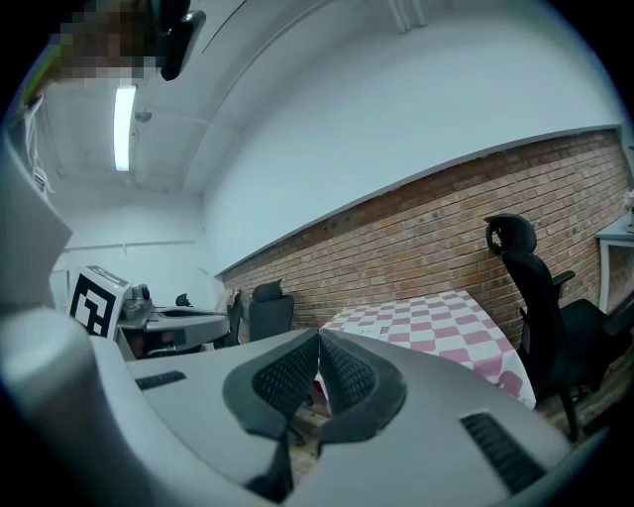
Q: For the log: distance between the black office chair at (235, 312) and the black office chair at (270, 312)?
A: around 652 mm
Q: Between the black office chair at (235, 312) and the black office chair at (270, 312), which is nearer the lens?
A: the black office chair at (270, 312)
